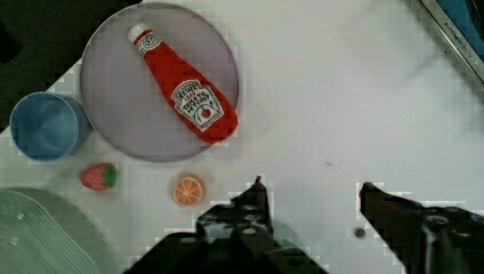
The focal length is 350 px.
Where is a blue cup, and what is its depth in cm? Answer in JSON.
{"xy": [46, 125], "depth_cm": 54.5}
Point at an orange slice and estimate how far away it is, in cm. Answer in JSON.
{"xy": [188, 190], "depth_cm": 56.0}
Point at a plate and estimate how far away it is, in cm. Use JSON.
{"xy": [114, 107], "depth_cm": 55.8}
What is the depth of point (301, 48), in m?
0.58
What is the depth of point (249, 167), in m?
0.57
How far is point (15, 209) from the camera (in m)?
0.53
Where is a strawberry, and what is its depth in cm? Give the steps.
Pixel: (99, 176)
Endpoints: (80, 176), (115, 176)
Size in the image = 115 - 80 = 35 px
Physical size ≈ 5.3 cm
Depth = focal length * physical size / size in the image = 350 * 5.3 / 35 = 53.0 cm
